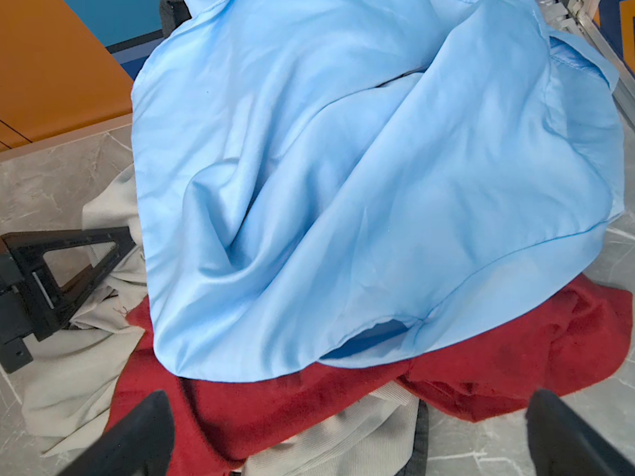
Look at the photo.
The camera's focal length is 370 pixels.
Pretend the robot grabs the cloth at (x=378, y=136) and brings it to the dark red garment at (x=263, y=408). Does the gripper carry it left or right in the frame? Left
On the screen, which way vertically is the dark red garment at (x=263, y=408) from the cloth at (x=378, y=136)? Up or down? Down
